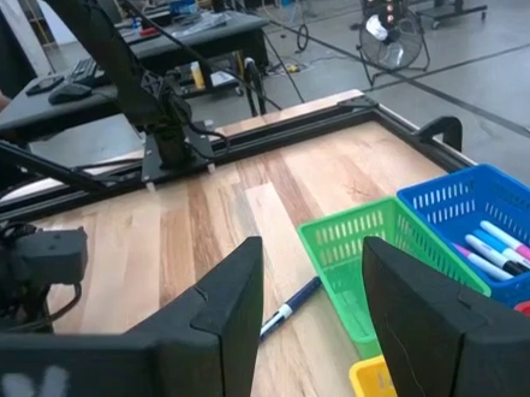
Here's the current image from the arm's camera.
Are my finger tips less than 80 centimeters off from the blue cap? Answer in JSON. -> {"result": true}
